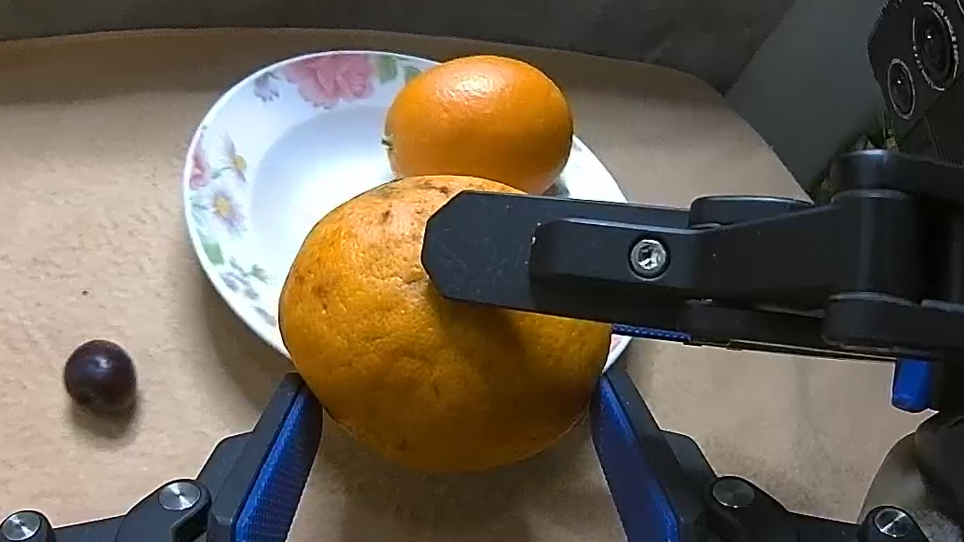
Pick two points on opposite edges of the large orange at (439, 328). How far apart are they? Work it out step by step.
Physical span ≈ 6.3 cm
Edge pixels: (348, 202), (530, 455)
Span in pixels = √((530 - 348)² + (455 - 202)²) = 312 px
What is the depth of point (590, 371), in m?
0.110
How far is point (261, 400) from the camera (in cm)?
16.8
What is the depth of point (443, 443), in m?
0.102
